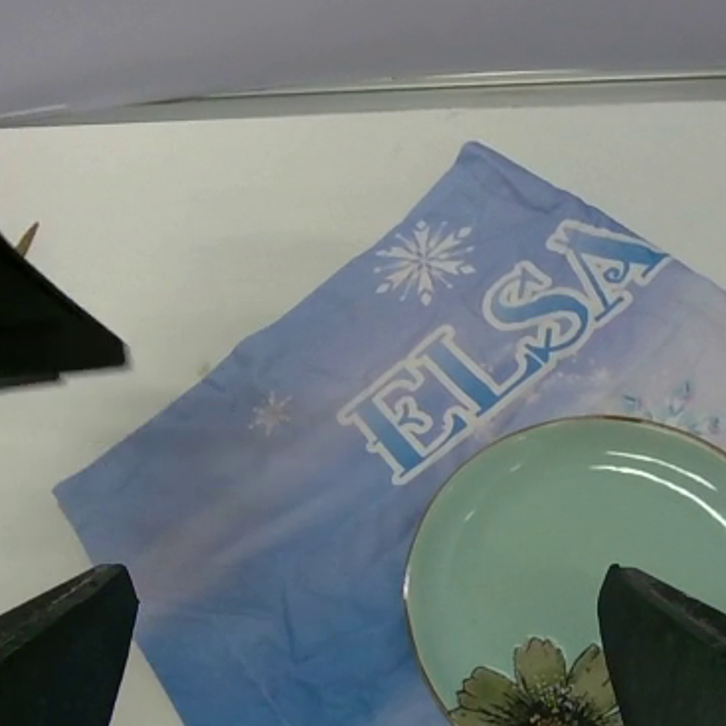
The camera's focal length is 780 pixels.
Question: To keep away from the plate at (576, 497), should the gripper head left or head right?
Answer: Left

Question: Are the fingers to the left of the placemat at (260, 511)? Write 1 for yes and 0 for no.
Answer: 0

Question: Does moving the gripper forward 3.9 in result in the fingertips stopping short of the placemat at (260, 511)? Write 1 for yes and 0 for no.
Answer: 1

